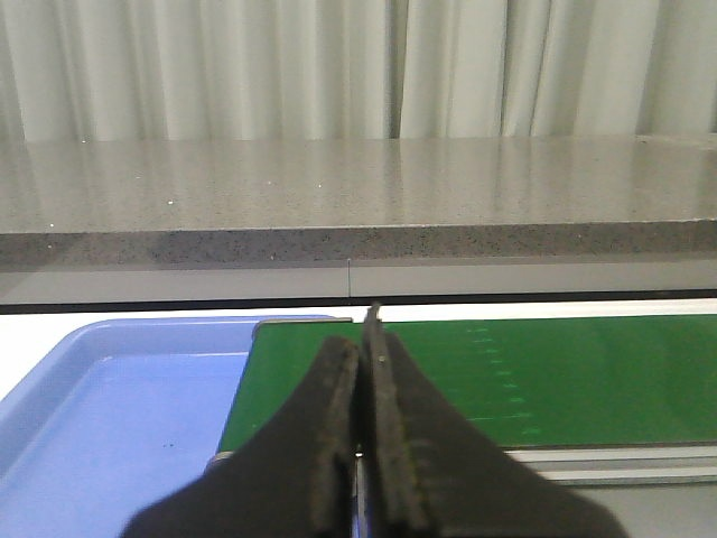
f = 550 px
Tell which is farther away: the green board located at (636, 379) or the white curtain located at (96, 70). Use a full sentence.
For the green board located at (636, 379) versus the white curtain located at (96, 70), the deeper object is the white curtain.
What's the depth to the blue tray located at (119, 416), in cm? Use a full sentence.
The blue tray located at (119, 416) sits 43.5 cm from the camera.
